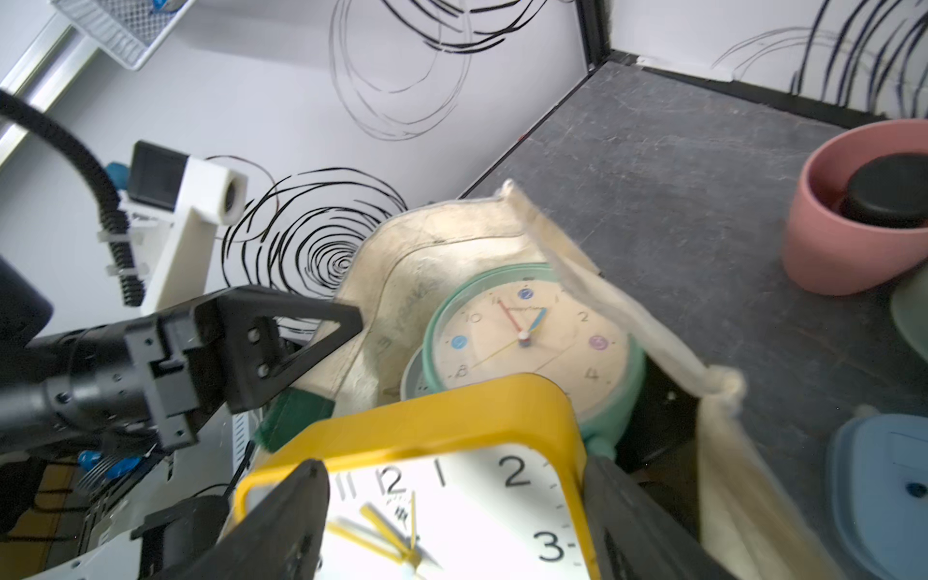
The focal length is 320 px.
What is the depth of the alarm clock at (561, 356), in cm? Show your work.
Physical span ≈ 12.0 cm
Edges: (432, 316), (642, 381)
Span in the image = √((642 − 432)² + (381 − 316)²) = 220 px
Depth = focal length × physical span / span in the image = 320 × 12.0 / 220 = 17.5 cm
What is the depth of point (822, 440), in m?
0.231
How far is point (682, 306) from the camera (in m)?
0.309
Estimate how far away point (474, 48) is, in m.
0.466
